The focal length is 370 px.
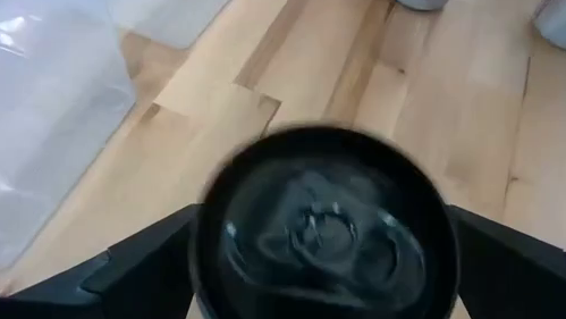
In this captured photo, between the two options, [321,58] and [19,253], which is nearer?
[19,253]

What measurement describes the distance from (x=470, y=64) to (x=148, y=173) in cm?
28.1

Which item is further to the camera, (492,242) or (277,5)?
(277,5)

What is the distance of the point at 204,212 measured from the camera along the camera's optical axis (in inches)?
3.36

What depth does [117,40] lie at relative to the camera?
1.005 ft

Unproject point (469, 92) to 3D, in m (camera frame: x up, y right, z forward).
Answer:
(0.056, 0.155, 0.302)

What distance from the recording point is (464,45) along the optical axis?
0.33 m

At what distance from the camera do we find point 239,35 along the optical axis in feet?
1.04

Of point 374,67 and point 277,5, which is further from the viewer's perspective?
point 277,5

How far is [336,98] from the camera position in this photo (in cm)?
29.0

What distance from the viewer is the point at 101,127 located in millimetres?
264

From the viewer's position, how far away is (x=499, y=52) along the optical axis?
0.33 metres

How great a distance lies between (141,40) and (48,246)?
0.18 meters

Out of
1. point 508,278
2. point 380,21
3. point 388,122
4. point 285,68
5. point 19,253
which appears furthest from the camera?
point 380,21

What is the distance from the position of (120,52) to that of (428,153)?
0.838 feet

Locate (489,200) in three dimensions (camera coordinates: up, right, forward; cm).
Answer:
(-2.9, 14.5, 25.4)

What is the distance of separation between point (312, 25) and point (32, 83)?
0.23 m

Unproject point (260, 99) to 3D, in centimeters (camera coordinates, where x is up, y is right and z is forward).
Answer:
(4.7, -1.8, 28.5)

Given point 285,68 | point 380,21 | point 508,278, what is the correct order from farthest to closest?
point 380,21 → point 285,68 → point 508,278

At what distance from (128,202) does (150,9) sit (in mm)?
185

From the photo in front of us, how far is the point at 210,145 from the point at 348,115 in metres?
0.11

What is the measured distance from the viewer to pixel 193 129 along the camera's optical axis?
0.27 m

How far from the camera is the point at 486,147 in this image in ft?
0.91
